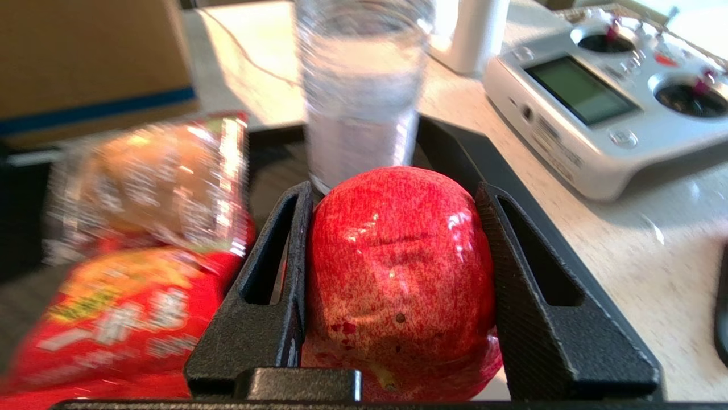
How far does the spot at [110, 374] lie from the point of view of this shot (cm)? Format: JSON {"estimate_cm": 14.8}
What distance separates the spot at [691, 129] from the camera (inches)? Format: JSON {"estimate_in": 9.7}
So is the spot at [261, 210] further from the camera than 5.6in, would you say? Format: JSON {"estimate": true}
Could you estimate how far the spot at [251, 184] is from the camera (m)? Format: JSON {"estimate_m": 0.269}
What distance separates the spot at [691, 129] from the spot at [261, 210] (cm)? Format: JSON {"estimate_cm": 30.2}
